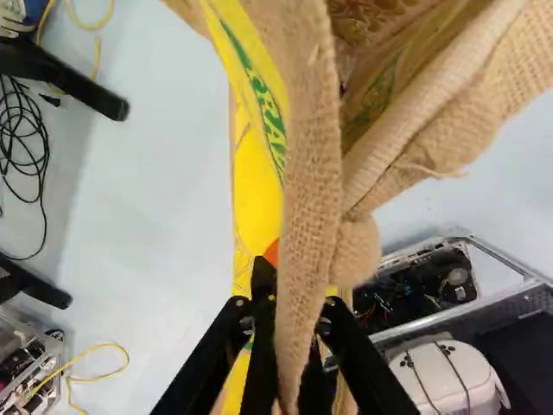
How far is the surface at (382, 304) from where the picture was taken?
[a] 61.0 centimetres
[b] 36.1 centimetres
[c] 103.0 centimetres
a
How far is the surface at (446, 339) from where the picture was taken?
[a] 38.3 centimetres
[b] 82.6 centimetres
a
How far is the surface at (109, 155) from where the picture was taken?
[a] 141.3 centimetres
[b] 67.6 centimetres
b
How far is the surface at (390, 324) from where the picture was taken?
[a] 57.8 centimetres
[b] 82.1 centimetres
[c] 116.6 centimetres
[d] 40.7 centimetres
a
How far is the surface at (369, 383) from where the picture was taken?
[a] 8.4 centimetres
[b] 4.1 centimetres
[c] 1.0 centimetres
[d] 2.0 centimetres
a
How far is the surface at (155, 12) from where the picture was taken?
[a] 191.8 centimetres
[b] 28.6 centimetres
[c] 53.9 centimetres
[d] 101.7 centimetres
c
